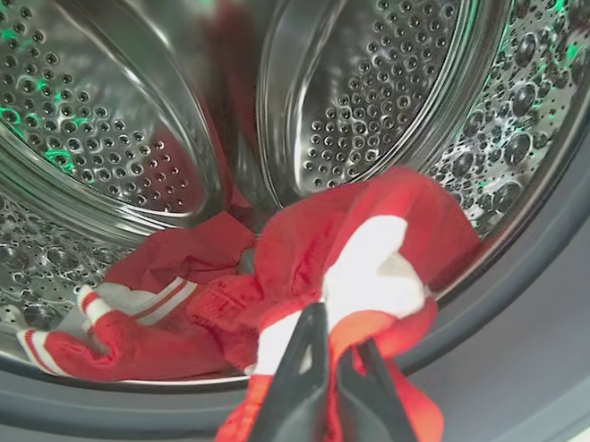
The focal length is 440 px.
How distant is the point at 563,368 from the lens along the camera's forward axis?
11.8cm

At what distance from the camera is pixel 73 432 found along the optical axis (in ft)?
0.585

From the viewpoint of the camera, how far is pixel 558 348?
0.401 feet

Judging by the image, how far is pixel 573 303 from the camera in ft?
0.405

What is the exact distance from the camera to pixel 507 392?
0.427ft

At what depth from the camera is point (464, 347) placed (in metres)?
0.151

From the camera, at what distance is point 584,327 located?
11.7cm

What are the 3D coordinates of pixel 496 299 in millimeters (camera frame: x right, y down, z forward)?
(73, 29, 150)

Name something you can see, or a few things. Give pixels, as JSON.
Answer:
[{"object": "clothes", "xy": [348, 244]}, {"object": "perforated steel drum", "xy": [63, 110]}]

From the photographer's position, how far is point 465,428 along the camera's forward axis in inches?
5.33
